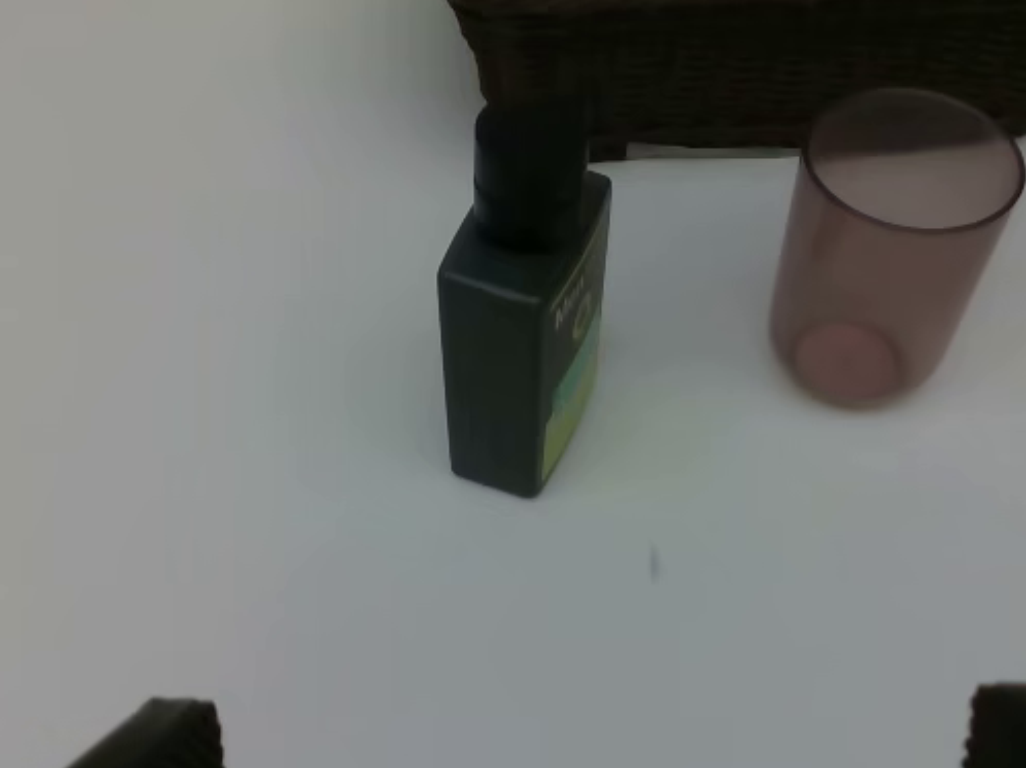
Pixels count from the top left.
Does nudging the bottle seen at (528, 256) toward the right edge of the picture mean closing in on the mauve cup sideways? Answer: yes
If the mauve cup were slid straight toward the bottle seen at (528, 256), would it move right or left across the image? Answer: left
